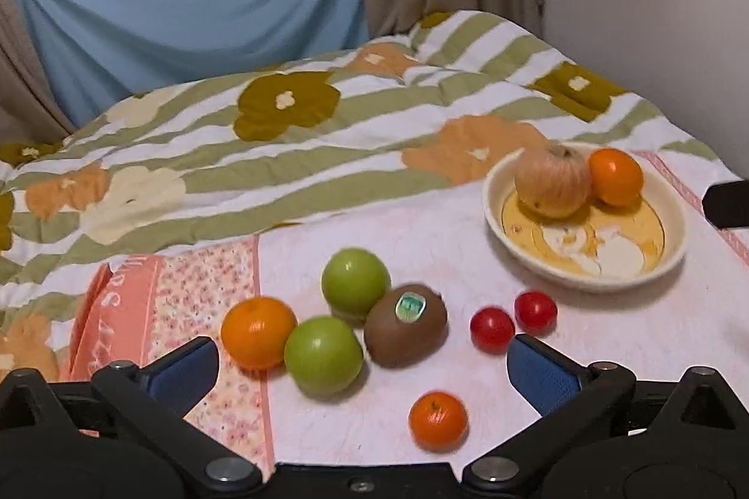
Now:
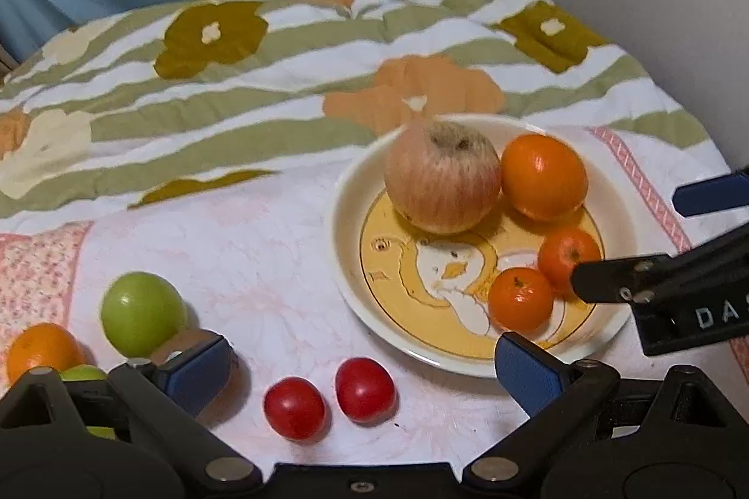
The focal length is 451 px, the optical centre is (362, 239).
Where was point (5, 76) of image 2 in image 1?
[64, 139]
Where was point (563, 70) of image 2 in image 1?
[592, 118]
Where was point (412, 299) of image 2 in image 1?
[547, 258]
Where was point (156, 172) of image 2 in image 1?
[256, 218]
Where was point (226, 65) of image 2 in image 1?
[305, 128]
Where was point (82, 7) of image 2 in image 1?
[139, 77]
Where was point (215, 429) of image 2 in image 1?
[429, 358]
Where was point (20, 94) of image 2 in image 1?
[90, 154]
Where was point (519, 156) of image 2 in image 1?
[599, 163]
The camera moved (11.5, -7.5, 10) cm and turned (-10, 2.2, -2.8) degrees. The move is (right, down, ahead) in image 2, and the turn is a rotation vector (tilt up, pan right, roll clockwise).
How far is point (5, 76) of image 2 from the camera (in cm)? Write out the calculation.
Same point in image 1: (64, 139)
Lens distortion: too large to triangulate
Estimated depth ≈ 102.6 cm
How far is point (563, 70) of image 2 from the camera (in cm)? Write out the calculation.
Same point in image 1: (592, 118)
Lens distortion: too large to triangulate
Estimated depth ≈ 69.7 cm
